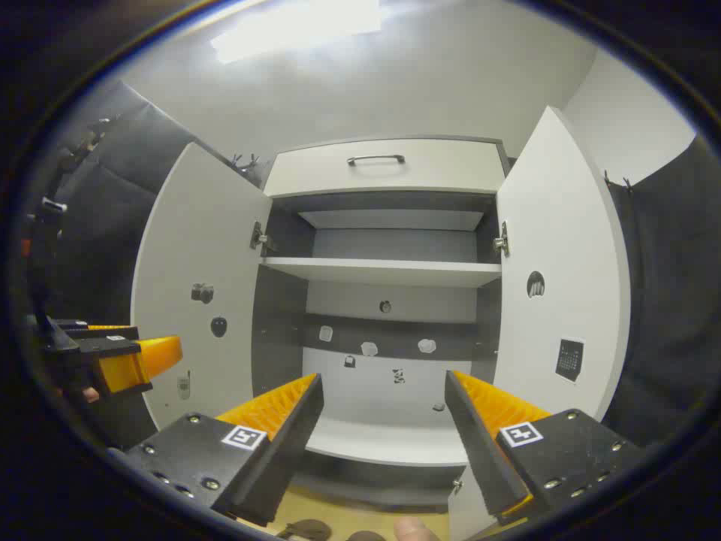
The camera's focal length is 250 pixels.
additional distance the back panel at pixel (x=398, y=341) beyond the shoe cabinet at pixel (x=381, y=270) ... 0.18 metres
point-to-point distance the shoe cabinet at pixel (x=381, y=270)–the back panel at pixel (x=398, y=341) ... 0.29 metres
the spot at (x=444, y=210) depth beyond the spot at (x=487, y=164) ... 0.09 metres
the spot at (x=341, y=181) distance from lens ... 0.44 metres
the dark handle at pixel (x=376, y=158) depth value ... 0.44 metres
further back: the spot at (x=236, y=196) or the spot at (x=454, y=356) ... the spot at (x=454, y=356)
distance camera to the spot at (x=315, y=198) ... 0.47 metres
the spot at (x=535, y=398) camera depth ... 0.18 metres
